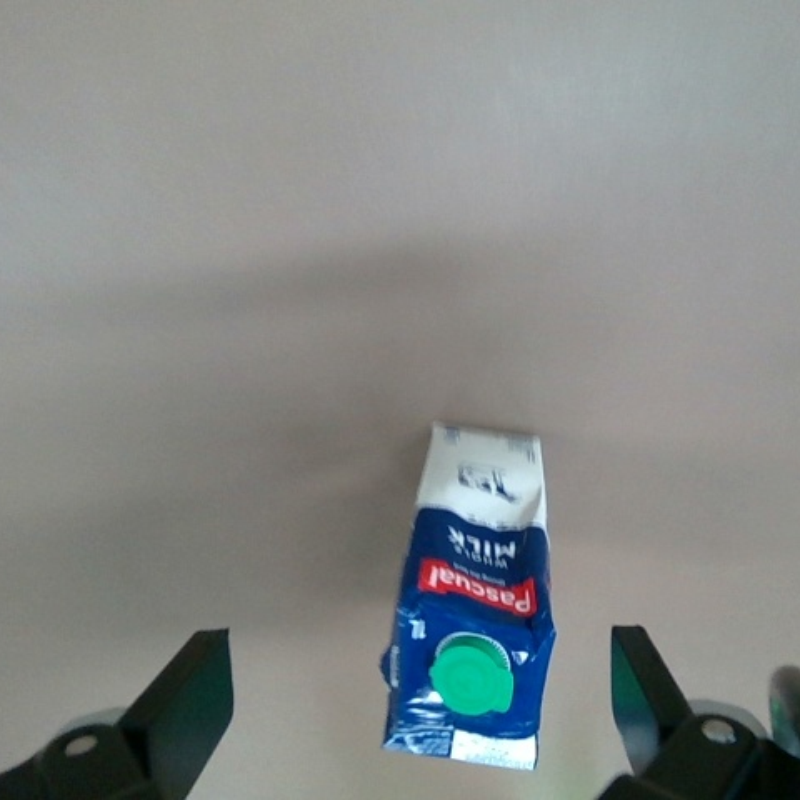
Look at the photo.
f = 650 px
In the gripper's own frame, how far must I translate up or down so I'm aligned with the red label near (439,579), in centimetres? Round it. down by 4 cm
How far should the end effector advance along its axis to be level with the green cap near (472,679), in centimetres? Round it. about 11 cm
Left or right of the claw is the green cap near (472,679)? right
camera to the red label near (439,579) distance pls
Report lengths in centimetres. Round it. about 31 cm
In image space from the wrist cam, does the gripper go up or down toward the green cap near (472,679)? down
